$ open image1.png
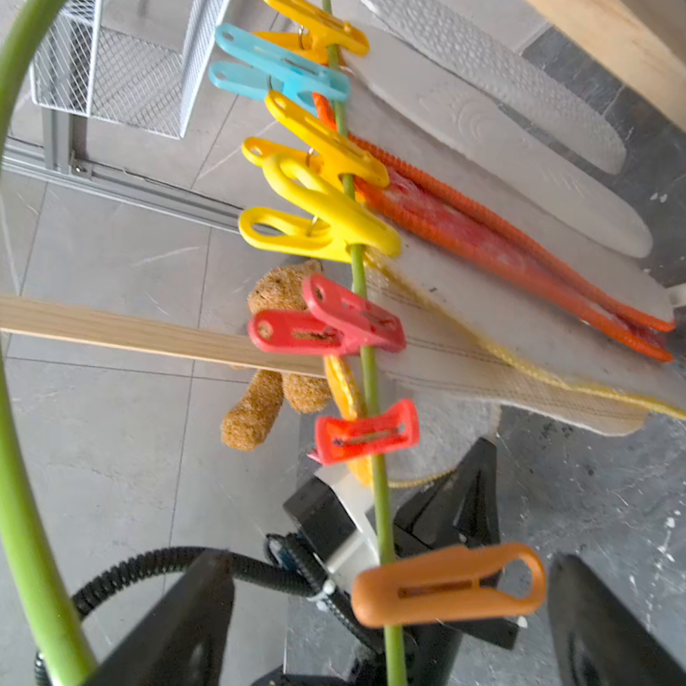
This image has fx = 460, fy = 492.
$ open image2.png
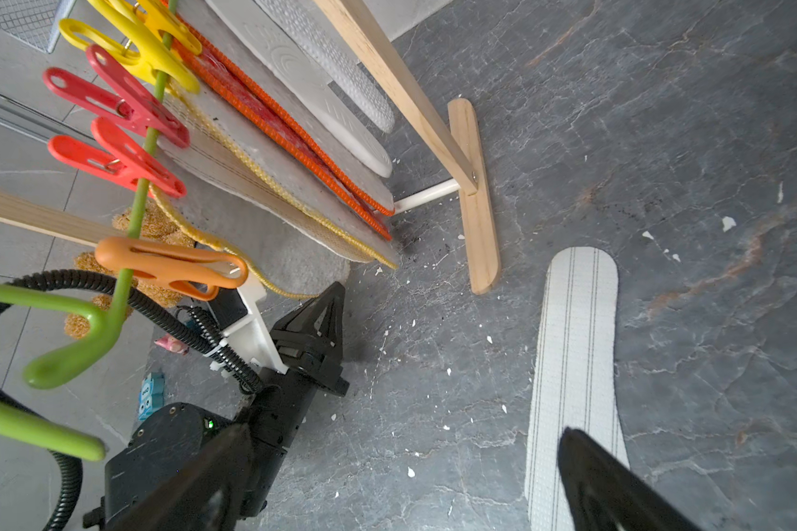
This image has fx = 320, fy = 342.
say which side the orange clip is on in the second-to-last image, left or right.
right
